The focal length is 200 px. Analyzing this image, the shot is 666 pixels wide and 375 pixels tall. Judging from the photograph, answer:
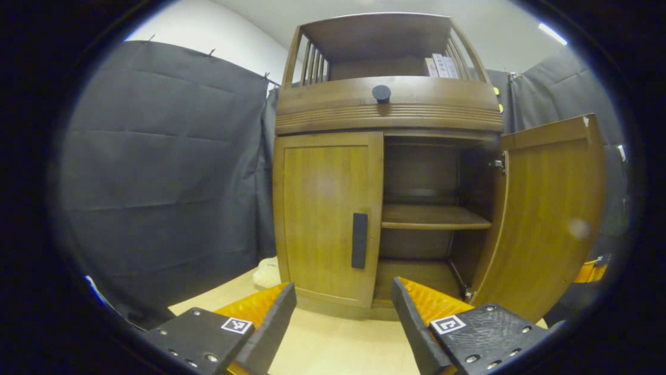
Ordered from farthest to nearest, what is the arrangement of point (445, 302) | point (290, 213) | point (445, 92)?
point (290, 213), point (445, 92), point (445, 302)

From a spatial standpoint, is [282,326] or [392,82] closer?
[282,326]

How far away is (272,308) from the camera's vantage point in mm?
98

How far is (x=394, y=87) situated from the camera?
278mm

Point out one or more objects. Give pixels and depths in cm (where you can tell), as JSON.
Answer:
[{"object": "inner shelf", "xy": [432, 218]}, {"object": "wooden shoe cabinet", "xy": [387, 107], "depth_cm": 28.4}, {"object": "dark vertical handle", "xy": [359, 240], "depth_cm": 31.9}]

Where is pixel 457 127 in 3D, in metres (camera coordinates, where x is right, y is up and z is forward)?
(0.205, 0.112, 0.255)

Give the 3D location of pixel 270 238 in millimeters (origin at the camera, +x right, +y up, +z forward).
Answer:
(-370, -339, 1046)

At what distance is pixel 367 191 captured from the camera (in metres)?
0.314

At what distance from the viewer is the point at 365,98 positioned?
29.3cm

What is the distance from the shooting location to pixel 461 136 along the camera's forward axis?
0.853 feet

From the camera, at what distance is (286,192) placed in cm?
35.7

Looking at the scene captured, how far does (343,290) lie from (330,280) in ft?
0.125

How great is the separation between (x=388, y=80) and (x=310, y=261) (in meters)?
0.419

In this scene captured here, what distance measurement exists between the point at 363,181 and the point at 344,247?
141 mm

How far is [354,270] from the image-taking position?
337mm

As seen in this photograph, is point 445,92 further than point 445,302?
Yes

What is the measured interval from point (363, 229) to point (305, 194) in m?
0.126

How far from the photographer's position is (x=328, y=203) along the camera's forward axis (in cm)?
33.6
